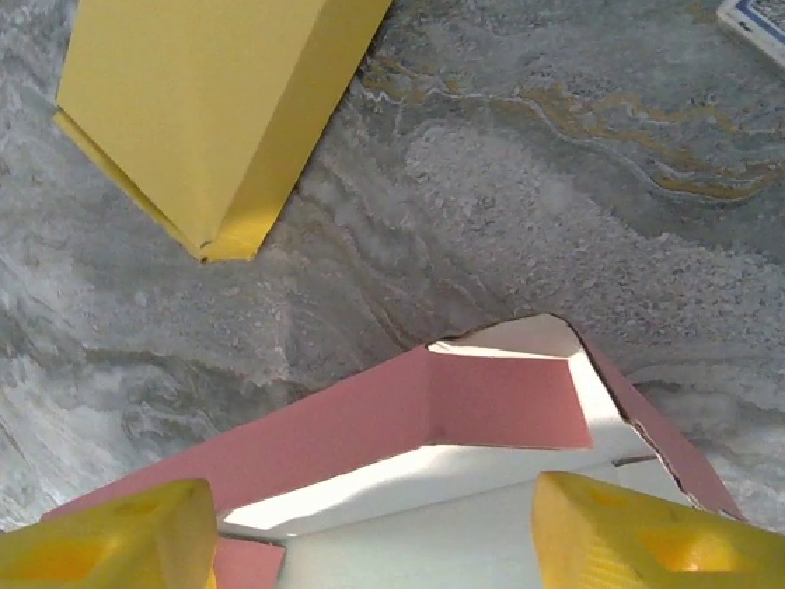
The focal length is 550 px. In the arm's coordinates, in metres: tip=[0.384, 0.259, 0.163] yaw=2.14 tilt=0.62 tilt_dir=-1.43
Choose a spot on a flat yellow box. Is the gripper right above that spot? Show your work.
Flat yellow box: pixel (219, 84)
Spot straight below the gripper: (441, 441)
Error right in the image ≈ -0.140 m
Error up in the image ≈ 0.097 m
Image right, in the arm's axes = (cos(yaw), sin(yaw)) = (cos(2.14), sin(2.14)) = (-0.539, 0.842)
Image up, in the arm's axes = (-sin(yaw), cos(yaw)) = (-0.842, -0.539)
Move = error right × image right + error up × image up = -0.140 × (-0.539, 0.842) + 0.097 × (-0.842, -0.539) = (-0.006, -0.170) m
New position = tip + move = (0.384, 0.259) + (-0.006, -0.170) = (0.378, 0.089) m
Length of the move = √((-0.006)² + (-0.170)²) = 0.170 m
Lined up (within 0.02 m)? 0.170 ≥ 0.02, so no
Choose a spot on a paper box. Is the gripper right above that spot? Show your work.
Paper box: pixel (450, 549)
Spot straight below the gripper: (441, 441)
Error right in the image ≈ -0.050 m
Error up in the image ≈ -0.117 m
Image right, in the arm's axes = (cos(yaw), sin(yaw)) = (cos(2.14), sin(2.14)) = (-0.539, 0.842)
Image up, in the arm's axes = (-sin(yaw), cos(yaw)) = (-0.842, -0.539)
Move = error right × image right + error up × image up = -0.050 × (-0.539, 0.842) + (-0.117) × (-0.842, -0.539) = (0.125, 0.021) m
New position = tip + move = (0.384, 0.259) + (0.125, 0.021) = (0.509, 0.280) m
Length of the move = √(0.125² + 0.021²) = 0.127 m
Lined up (within 0.02 m)? 0.127 ≥ 0.02, so no
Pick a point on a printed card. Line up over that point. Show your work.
Printed card: pixel (773, 0)
Spot straight below the gripper: (441, 441)
Error right in the image ≈ 0.052 m
Error up in the image ≈ 0.100 m
Image right, in the arm's axes = (cos(yaw), sin(yaw)) = (cos(2.14), sin(2.14)) = (-0.539, 0.842)
Image up, in the arm's axes = (-sin(yaw), cos(yaw)) = (-0.842, -0.539)
Move = error right × image right + error up × image up = 0.052 × (-0.539, 0.842) + 0.100 × (-0.842, -0.539) = (-0.112, -0.010) m
New position = tip + move = (0.384, 0.259) + (-0.112, -0.010) = (0.272, 0.249) m
Length of the move = √((-0.112)² + (-0.010)²) = 0.112 m
Already lined up (within 0.02 m)? 0.112 ≥ 0.02, so no
